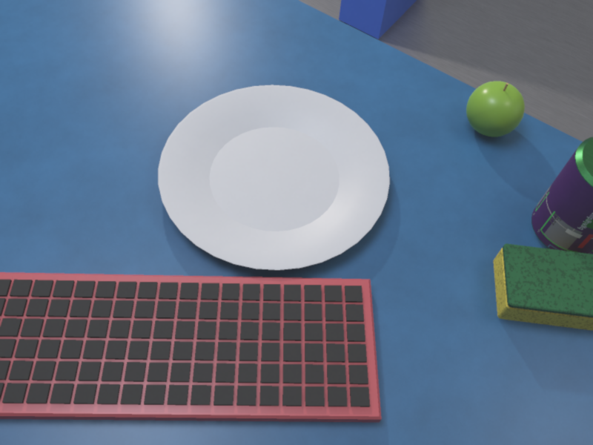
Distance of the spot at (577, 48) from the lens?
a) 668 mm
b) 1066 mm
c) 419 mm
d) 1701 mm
d)

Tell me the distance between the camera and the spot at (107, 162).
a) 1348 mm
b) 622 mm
b)

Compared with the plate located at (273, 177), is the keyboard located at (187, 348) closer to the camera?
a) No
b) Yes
b)

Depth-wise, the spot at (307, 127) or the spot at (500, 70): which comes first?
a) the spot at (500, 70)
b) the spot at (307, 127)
b)

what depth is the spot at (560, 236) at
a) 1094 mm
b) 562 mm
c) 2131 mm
b)

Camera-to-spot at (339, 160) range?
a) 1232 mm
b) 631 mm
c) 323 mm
b)

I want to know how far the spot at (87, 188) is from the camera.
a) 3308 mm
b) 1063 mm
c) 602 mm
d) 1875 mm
c)

